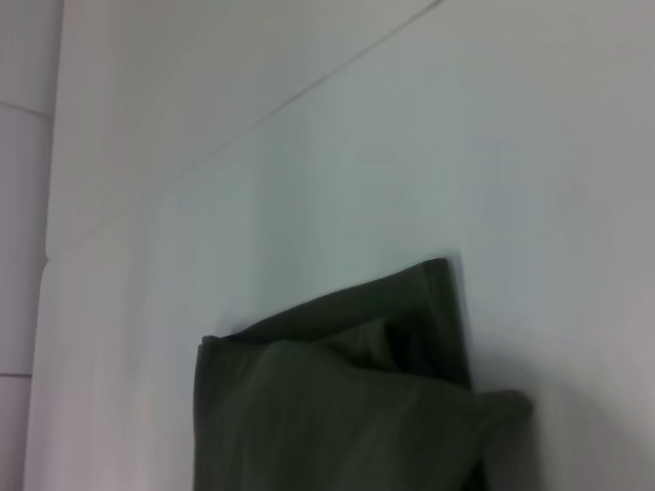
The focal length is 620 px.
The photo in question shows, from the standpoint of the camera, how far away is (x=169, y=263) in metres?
0.588

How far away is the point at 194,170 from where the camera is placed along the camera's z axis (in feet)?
1.902

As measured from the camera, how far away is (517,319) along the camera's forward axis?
302 mm

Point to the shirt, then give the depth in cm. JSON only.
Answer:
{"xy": [348, 410], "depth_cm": 31.2}

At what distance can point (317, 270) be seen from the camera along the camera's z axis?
42.2 cm

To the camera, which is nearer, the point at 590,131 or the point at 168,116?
the point at 590,131

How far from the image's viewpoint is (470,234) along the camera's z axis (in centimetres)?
33.1

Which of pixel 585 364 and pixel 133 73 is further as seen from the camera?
pixel 133 73

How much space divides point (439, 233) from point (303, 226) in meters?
0.124

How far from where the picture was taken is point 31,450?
0.815 m

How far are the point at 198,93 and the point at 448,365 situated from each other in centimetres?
39.6

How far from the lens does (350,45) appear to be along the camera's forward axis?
1.430 ft

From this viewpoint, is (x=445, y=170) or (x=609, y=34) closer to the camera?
(x=609, y=34)

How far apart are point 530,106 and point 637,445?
16.6 centimetres

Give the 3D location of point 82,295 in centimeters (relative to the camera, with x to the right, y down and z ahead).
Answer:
(-30.1, 5.7, 74.9)

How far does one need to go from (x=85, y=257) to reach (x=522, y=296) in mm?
605

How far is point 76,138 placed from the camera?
85.3cm

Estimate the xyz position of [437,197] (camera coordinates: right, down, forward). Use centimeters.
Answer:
(5.9, -2.8, 35.3)
